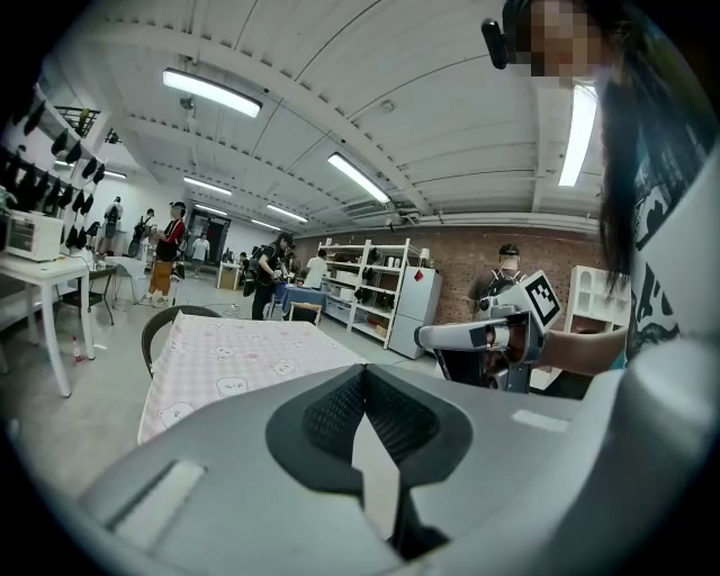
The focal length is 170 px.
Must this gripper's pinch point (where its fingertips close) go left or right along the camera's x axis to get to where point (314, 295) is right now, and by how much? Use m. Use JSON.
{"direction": "left", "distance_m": 0.659}

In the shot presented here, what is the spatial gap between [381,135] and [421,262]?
220.5 cm

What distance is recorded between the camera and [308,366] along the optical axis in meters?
0.532

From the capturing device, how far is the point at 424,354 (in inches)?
111.21

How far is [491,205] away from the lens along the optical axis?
93.78 inches

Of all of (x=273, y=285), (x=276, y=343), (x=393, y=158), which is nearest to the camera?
(x=276, y=343)

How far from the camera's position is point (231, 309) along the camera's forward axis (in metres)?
2.766

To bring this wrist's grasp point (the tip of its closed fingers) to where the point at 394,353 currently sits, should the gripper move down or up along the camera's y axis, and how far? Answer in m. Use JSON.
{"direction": "down", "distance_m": 1.155}

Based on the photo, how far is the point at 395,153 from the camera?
77.17 inches

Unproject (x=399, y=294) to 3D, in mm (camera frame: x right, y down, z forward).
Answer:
(670, 220, 2842)

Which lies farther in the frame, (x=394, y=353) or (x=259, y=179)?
(x=259, y=179)

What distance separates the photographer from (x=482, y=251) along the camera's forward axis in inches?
99.76

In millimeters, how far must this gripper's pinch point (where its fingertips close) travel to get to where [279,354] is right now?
570

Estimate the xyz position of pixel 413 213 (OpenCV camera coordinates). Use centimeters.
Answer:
(103.1, -133.1, 311.1)

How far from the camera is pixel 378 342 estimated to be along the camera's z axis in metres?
3.062

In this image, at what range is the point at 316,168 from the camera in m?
2.623

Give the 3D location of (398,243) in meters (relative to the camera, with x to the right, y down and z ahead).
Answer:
(0.865, -0.856, 3.745)

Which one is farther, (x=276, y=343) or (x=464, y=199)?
(x=464, y=199)

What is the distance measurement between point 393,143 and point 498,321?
244.1 cm

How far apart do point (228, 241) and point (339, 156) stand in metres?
4.816

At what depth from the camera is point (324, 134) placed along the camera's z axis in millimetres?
1806

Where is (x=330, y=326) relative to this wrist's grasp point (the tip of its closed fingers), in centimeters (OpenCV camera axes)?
(-63.9, 89.6, 332.8)

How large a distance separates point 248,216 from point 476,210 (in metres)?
6.184

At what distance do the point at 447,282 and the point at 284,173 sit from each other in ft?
12.314

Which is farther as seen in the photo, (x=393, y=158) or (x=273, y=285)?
(x=273, y=285)

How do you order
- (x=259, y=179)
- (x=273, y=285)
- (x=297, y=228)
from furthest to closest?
(x=297, y=228) → (x=259, y=179) → (x=273, y=285)

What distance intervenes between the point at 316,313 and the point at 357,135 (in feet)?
7.404
